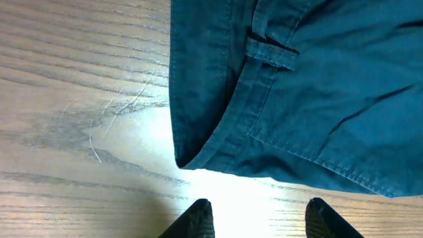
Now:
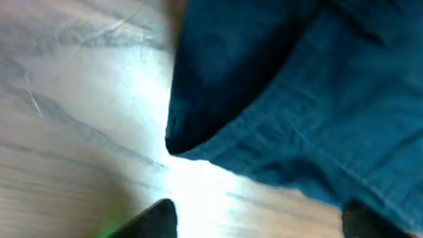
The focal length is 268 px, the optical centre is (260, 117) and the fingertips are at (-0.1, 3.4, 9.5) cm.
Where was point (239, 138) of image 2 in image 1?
[216, 148]
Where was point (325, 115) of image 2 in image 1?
[268, 123]
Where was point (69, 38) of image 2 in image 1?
[110, 113]
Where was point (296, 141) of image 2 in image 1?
[256, 143]
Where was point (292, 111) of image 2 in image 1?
[244, 125]
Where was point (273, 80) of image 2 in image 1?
[226, 110]
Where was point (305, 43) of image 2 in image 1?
[239, 84]
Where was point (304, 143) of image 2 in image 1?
[262, 144]
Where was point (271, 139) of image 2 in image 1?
[238, 145]
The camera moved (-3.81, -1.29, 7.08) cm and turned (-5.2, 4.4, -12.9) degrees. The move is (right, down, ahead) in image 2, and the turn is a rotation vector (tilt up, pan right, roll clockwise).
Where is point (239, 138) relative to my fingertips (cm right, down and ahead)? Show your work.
Same point in image 1: (216, 148)
Lens distortion: small
Without the rotation = (216, 148) rotated by (5.2, -4.4, 12.9) degrees = (192, 111)
Shift in x = 192 - 239 = -47 px
Pixels from centre = 192 - 260 = -68 px
Depth = (focal length × move right - pixels from centre × move ahead) / shift = (268 × (-3.81) - (-68) × 7.08) / (-47) = (-1021.08 - (-481.44)) / (-47) = -539.64 / (-47) = 11.5 cm
Right of the camera = (x - centre x) × depth / focal length = (239 - 260) × 11.5 / 268 = -0.9 cm
Down from the camera = (y - centre y) × depth / focal length = (138 - 117) × 11.5 / 268 = 0.9 cm
Offset = (right, down, depth) - fingertips = (-0.9, 0.9, 11.5) - (-0.1, 3.4, 9.5) = (-0.8, -2.5, 2.0) cm
Between the fingers? no
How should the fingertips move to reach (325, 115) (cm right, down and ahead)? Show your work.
Same point in image 1: (268, 123)
Lens distortion: small
Without the rotation = (268, 123) rotated by (5.2, -4.4, 12.9) degrees = (249, 98)
Shift in x = 249 - 325 = -76 px
Pixels from centre = 249 - 260 = -11 px
Depth = (focal length × move right - pixels from centre × move ahead) / shift = (268 × (-3.81) - (-11) × 7.08) / (-76) = (-1021.08 - (-77.88)) / (-76) = -943.2 / (-76) = 12.4 cm
Right of the camera = (x - centre x) × depth / focal length = (325 - 260) × 12.4 / 268 = 3.0 cm
Down from the camera = (y - centre y) × depth / focal length = (115 - 117) × 12.4 / 268 = -0.1 cm
Offset = (right, down, depth) - fingertips = (3.0, -0.1, 12.4) - (-0.1, 3.4, 9.5) = (3.1, -3.5, 2.9) cm
Between the fingers? no
